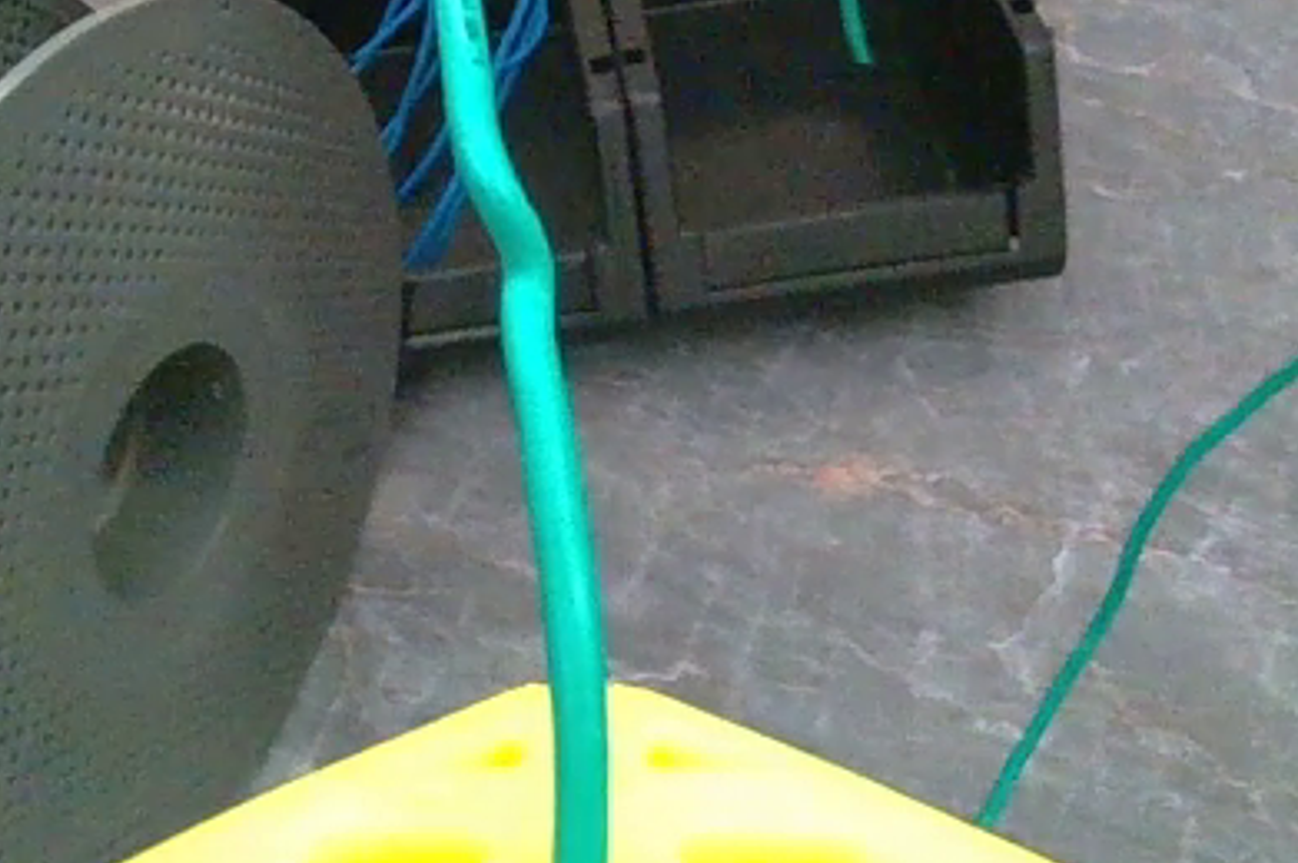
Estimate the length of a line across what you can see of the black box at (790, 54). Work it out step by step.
Real span ≈ 12.1 cm
Endpoints: (622, 76), (1044, 23)
Apparent span = sqrt((1044 - 622)^2 + (76 - 23)^2) = 425 px
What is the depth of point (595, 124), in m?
0.361
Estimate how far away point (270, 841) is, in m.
0.069
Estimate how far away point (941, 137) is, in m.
0.444
